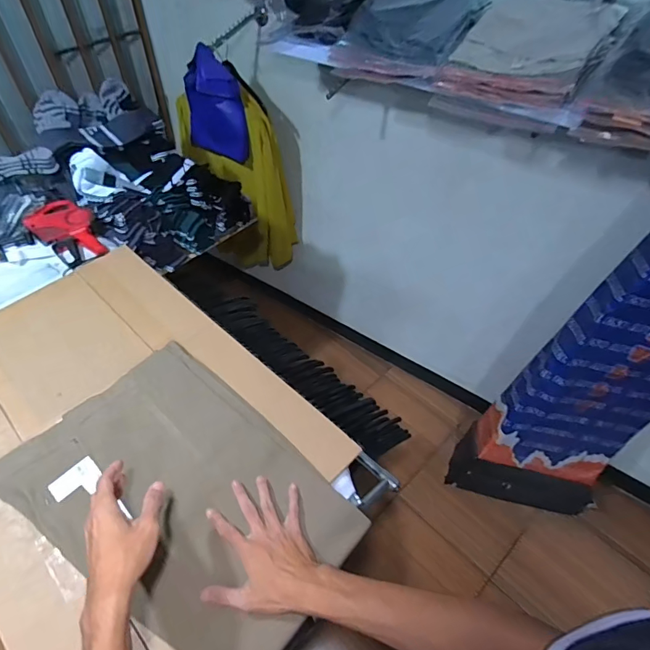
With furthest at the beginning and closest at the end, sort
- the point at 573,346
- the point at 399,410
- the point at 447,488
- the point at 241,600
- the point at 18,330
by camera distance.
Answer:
the point at 399,410
the point at 447,488
the point at 573,346
the point at 18,330
the point at 241,600

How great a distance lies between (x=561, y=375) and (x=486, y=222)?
586 millimetres

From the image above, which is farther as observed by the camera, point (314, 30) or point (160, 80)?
point (160, 80)

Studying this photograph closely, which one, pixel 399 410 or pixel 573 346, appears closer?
pixel 573 346

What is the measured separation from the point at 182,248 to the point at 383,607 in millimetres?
978

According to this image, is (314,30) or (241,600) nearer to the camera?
(241,600)

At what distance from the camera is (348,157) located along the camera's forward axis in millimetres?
1664

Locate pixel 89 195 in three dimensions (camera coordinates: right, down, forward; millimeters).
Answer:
(-615, -332, 1089)

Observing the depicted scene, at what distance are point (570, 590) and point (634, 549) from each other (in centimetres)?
27.0

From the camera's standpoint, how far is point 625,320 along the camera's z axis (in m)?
1.083

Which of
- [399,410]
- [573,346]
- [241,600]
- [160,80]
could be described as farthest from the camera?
[160,80]

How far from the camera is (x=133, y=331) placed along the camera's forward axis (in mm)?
809

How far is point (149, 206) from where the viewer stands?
104.5cm

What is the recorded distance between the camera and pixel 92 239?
97.0 centimetres

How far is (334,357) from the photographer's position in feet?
6.442

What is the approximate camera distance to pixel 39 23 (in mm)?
1695

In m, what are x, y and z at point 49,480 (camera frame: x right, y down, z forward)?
(-0.416, 0.235, 0.599)

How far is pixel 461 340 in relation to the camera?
1.669 metres

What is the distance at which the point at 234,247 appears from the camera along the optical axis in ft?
6.879

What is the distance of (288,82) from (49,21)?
1018 millimetres

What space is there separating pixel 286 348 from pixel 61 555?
69.4cm

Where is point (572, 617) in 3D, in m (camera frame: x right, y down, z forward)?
(0.821, 0.975, 1.370)

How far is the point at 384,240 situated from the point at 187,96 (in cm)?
90.5
